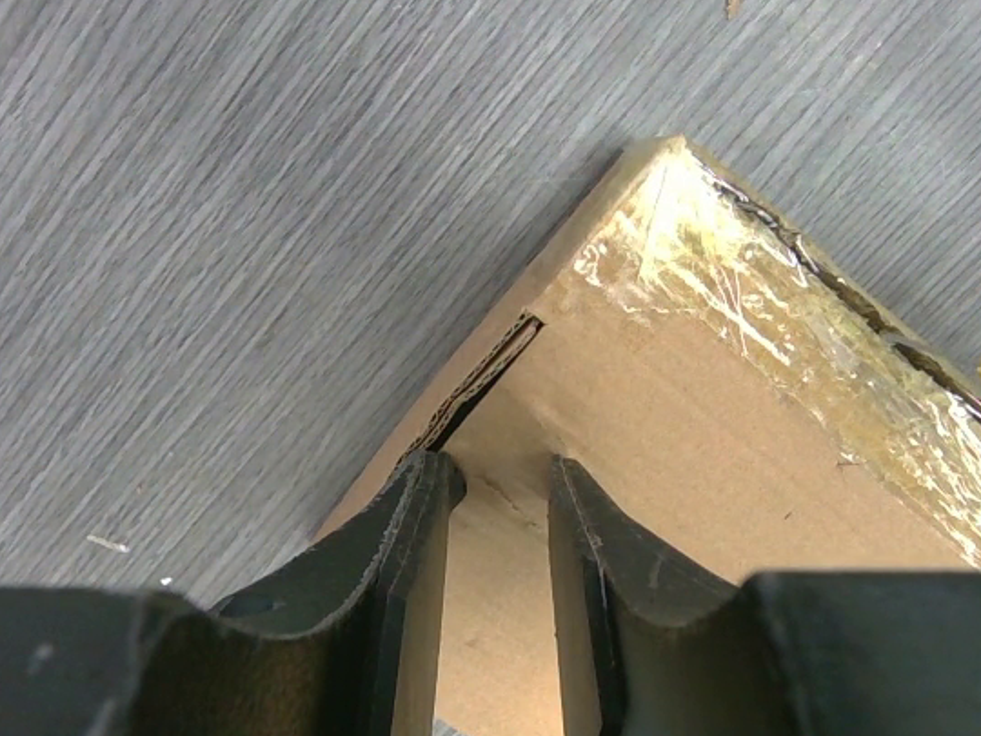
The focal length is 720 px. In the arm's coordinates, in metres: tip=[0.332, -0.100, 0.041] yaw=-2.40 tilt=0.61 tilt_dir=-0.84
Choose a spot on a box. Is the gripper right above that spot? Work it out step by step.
Box: pixel (682, 349)
Spot straight below the gripper: (496, 467)
Offset right in the picture ≈ 0.036 m
Offset up in the picture ≈ 0.026 m
Picture right, in the arm's axes = (cos(yaw), sin(yaw)) = (cos(-2.40), sin(-2.40)) = (-0.737, -0.675)
Picture up, in the arm's axes = (-sin(yaw), cos(yaw)) = (0.675, -0.737)
Move = offset right × picture right + offset up × picture up = 0.036 × (-0.737, -0.675) + 0.026 × (0.675, -0.737) = (-0.009, -0.043) m
Target = tip + move = (0.332, -0.100) + (-0.009, -0.043) = (0.323, -0.143) m
Distance to move = √((-0.009)² + (-0.043)²) = 0.044 m
Lined up (within 0.02 m)? 0.044 ≥ 0.02, so no
